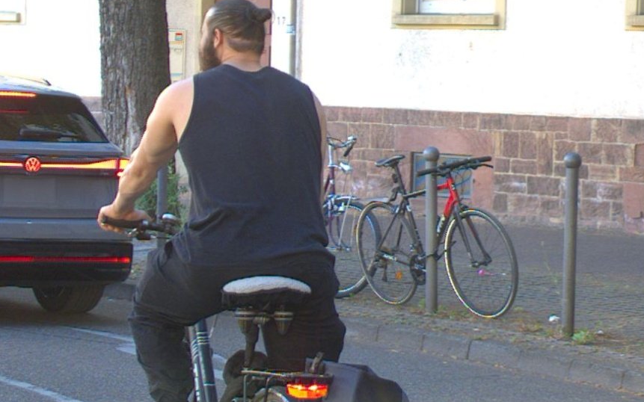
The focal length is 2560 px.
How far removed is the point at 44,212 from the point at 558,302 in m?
3.42

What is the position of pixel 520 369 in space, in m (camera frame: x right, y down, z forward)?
(1.09, 0.92, 14.07)

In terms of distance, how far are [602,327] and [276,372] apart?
8.45 m

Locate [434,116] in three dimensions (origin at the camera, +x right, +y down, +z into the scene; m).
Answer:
(1.04, -0.78, 23.79)

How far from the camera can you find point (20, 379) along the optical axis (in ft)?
41.6

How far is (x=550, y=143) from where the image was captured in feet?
74.4

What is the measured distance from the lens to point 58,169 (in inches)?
604

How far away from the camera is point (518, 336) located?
1471 centimetres

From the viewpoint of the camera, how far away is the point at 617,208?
22.0 metres

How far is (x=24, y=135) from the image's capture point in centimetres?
1536

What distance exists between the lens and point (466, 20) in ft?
76.5

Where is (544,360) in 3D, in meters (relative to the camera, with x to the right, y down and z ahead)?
(1.21, 0.86, 13.91)

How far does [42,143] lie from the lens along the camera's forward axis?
1531 cm

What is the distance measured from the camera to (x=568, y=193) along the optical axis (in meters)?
22.5
